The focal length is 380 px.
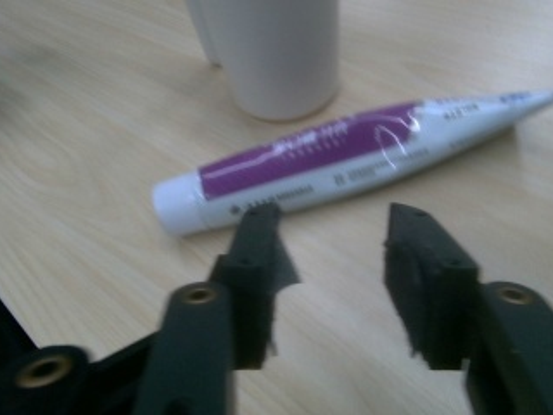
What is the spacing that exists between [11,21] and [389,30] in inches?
14.52

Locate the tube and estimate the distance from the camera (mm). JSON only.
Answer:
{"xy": [339, 156], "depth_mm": 173}

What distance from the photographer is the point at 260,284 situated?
7.4 cm

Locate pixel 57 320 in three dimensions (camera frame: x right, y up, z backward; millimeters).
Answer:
(-99, -51, -175)

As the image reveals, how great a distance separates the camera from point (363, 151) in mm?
173

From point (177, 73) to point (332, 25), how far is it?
5.21 inches

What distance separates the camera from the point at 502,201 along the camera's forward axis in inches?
6.72

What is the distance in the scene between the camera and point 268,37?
7.13 inches

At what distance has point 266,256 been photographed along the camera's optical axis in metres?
0.078

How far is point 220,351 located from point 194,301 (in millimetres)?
15

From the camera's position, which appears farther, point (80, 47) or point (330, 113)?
point (80, 47)

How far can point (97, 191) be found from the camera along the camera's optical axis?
8.71 inches

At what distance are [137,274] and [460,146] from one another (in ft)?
0.542

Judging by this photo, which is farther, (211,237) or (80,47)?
(80,47)

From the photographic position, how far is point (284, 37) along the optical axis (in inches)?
7.16

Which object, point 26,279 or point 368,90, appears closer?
point 26,279

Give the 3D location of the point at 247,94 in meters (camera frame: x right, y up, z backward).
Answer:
(-0.016, 0.066, -0.219)

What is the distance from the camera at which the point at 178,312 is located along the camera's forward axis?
66 millimetres
